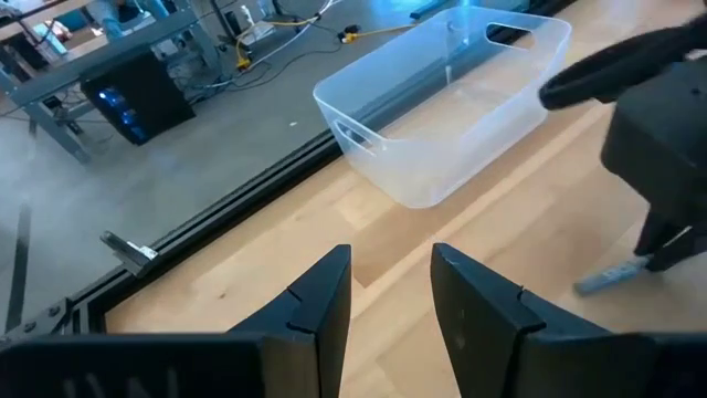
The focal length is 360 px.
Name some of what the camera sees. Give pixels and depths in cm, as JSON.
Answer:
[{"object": "crayon", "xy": [612, 274], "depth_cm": 23.0}]

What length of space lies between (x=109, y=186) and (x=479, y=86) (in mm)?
2523

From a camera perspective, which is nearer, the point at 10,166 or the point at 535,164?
the point at 535,164

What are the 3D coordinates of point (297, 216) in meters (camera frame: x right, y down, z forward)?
(-0.056, 0.013, 0.343)

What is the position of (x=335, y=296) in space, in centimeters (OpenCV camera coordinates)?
(-0.5, 2.1, 7.8)

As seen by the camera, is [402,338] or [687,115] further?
[402,338]

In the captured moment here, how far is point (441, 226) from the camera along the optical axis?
29.2 cm

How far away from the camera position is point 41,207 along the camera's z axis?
230.2cm

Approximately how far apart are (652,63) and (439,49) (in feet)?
0.883

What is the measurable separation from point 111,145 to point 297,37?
1763 millimetres

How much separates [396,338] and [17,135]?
432.7cm

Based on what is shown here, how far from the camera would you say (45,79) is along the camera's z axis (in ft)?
7.417

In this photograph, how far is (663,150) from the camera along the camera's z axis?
125 millimetres

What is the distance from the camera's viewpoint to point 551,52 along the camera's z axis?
30.9cm

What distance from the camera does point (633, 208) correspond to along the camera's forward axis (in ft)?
0.850

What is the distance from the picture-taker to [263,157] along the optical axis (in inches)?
79.96

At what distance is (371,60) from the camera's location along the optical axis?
35.3 cm

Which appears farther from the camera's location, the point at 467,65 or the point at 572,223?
the point at 467,65
